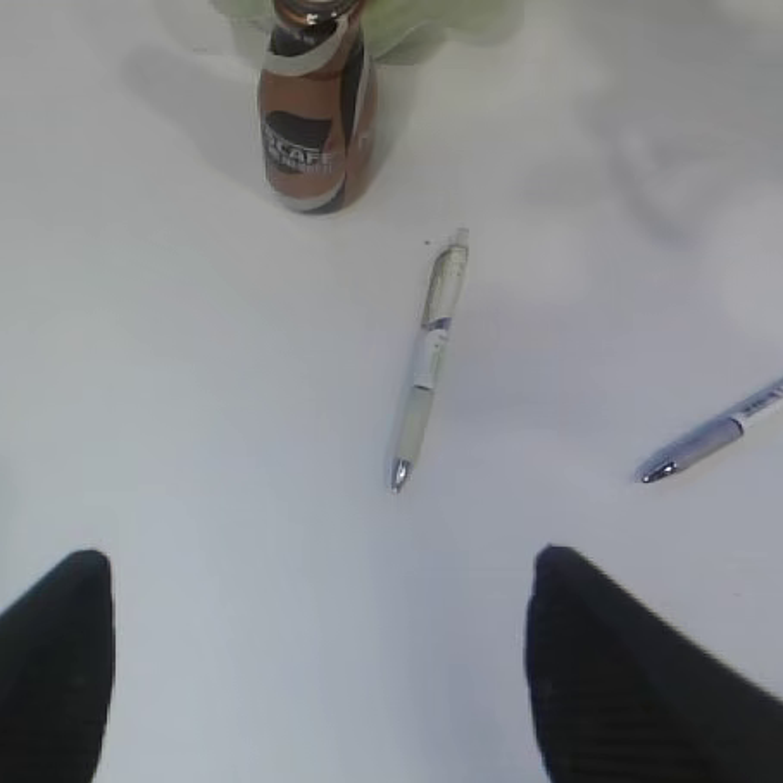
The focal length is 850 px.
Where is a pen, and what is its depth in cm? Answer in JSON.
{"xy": [447, 276], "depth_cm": 44.2}
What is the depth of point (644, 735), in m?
0.083
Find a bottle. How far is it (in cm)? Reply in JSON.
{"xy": [316, 90], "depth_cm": 36.8}
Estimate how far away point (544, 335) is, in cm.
44.0
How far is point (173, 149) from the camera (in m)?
0.475
